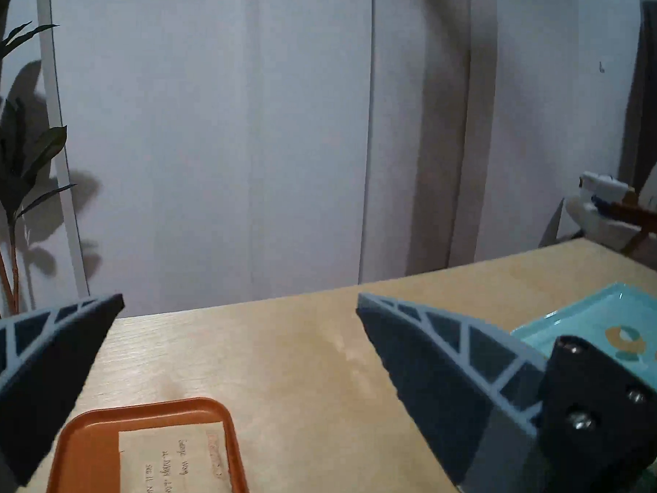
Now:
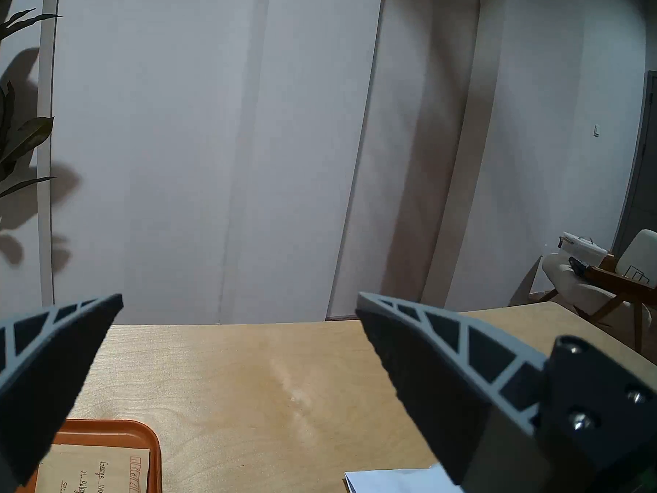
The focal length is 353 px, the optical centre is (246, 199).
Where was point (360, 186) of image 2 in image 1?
[375, 152]
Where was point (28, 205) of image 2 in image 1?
[54, 215]
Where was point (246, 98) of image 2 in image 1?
[251, 80]
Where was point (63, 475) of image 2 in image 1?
[146, 458]
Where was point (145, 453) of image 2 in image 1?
[219, 426]
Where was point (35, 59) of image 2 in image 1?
[38, 72]
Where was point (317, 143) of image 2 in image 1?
[327, 114]
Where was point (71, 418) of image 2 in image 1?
[142, 403]
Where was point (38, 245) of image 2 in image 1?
[69, 253]
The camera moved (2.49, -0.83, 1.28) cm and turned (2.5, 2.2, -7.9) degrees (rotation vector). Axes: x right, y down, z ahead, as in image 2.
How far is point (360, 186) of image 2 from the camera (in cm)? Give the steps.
Match in image 1: (375, 152)
Lens distortion: small
With the camera's turn undone = (375, 152) rotated by (-2.5, -2.2, 7.9) degrees = (363, 185)
Disparity in x = 363 - 360 = 3 px, too small to triangulate
Depth ≈ 184.0 cm
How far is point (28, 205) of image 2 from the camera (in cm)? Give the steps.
Match in image 1: (54, 215)
Lens distortion: too large to triangulate
Depth ≈ 124.2 cm
